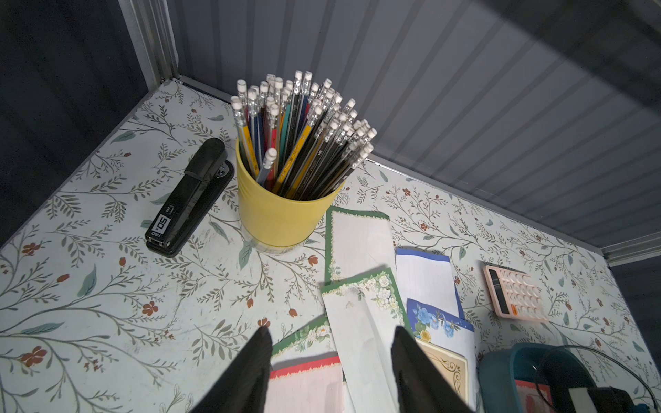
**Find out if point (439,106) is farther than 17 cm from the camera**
yep

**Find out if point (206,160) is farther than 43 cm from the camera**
nope

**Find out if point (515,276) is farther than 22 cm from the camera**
yep

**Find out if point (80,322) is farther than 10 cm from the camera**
yep

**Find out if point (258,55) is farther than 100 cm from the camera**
nope

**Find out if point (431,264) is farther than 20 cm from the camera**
yep

